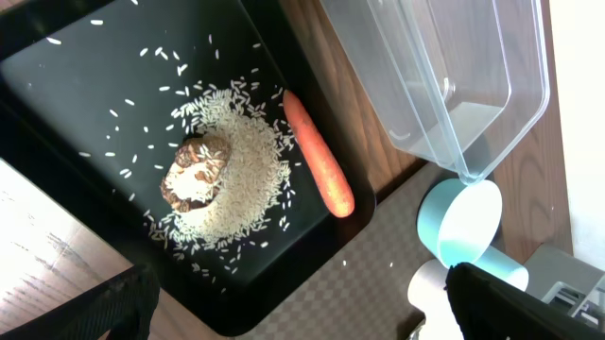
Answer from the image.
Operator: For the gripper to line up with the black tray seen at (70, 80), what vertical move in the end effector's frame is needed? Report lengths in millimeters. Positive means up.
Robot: +38
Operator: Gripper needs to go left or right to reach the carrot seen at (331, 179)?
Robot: right
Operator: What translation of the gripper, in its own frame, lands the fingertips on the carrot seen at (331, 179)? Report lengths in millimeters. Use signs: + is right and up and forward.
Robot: (+25, -63, +184)
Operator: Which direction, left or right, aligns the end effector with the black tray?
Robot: left
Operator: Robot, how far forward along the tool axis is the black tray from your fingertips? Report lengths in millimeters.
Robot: 132
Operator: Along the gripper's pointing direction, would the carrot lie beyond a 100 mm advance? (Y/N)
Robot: Y
